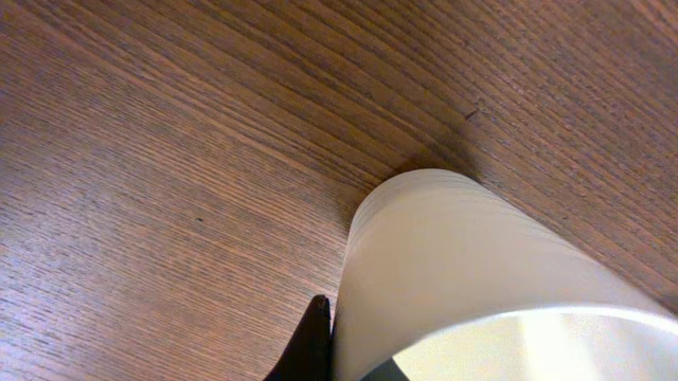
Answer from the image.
What distance separates pixel (204, 267) from the camera in cm? A rough figure will do.
Answer:
Pixel (204, 267) sits about 14 cm away.
What distance separates pixel (395, 270) from the camera in cm? A rough figure will do.
Answer:
Pixel (395, 270) sits about 8 cm away.
What distance separates pixel (249, 288) from the camera in cm? A rough figure will do.
Answer:
Pixel (249, 288) sits about 15 cm away.
What distance separates pixel (602, 159) from the camera in cm? A rough figure will do.
Answer:
Pixel (602, 159) sits about 14 cm away.
What distance separates pixel (629, 155) from the camera in cm? A rough figure will do.
Answer:
Pixel (629, 155) sits about 14 cm away.
What distance separates pixel (83, 289) from the camera in cm? A rough figure will do.
Answer:
Pixel (83, 289) sits about 14 cm away.
More than 5 cm between the camera and pixel (57, 177)? (yes/no)
Answer:
Yes.
How far apart are pixel (602, 159) and pixel (204, 267) in real space, point to point in cm? A rough figure will do.
Answer:
Approximately 17 cm.
